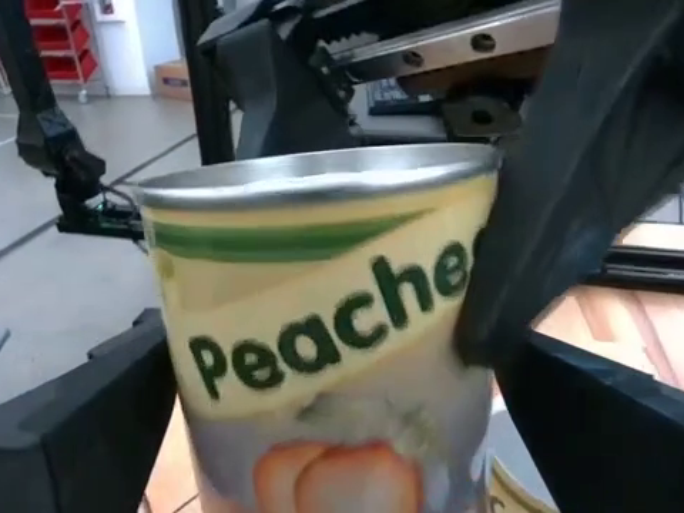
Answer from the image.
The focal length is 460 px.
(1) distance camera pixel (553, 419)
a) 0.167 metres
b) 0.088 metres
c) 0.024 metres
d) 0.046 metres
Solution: b
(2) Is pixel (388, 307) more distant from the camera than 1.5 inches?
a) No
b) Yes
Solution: b
